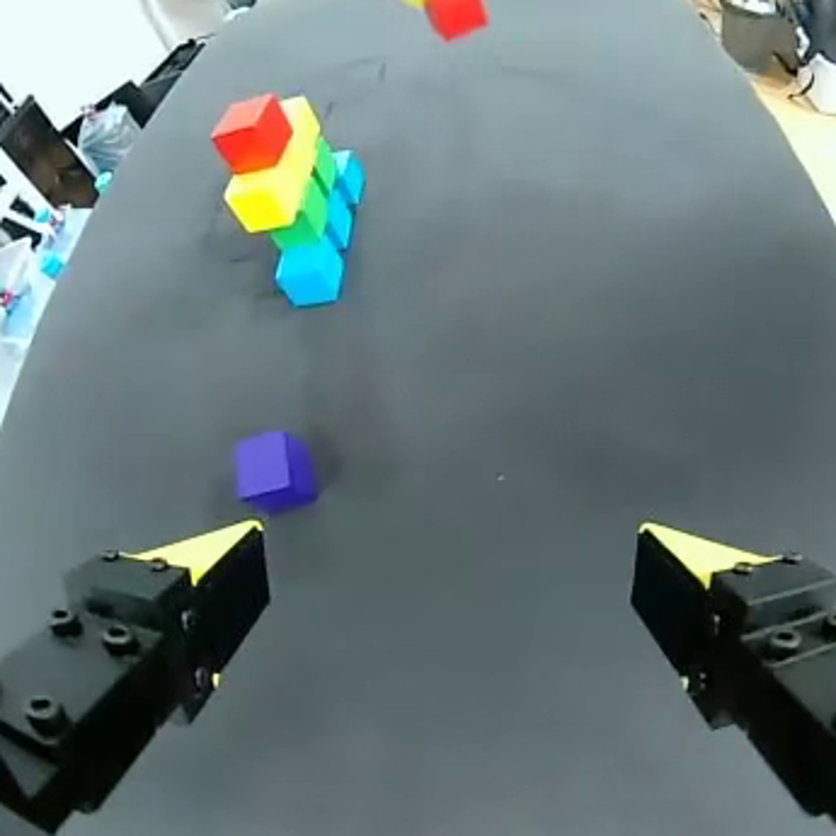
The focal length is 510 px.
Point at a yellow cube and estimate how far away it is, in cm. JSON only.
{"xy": [265, 199], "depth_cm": 25.2}
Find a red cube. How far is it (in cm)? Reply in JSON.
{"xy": [255, 129], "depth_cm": 22.9}
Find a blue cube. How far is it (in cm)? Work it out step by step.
Location: (308, 275)
Edge pixels: (278, 286), (343, 264)
Span in pixels = sqrt((343 - 278)**2 + (286 - 264)**2) = 69 px
True span ~ 4.2 cm
Depth = focal length * true span / span in pixels = 510 * 4.2 / 69 = 31.0 cm
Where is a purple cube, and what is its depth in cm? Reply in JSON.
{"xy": [275, 478], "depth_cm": 22.7}
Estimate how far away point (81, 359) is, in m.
0.347
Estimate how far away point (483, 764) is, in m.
0.167
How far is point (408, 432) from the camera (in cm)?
25.8
